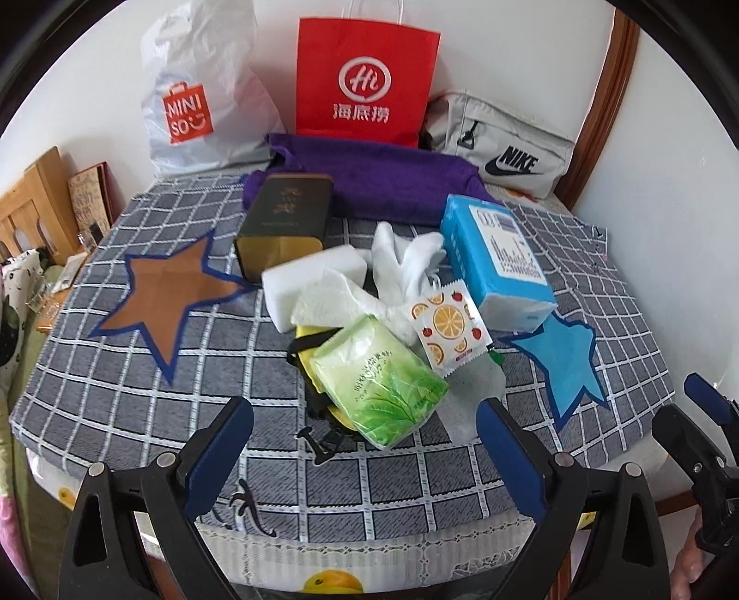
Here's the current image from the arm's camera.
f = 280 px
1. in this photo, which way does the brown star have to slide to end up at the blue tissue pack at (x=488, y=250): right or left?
Right
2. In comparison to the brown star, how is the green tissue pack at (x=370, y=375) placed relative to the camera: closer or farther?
Closer
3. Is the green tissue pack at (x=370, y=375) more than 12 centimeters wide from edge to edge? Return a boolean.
False
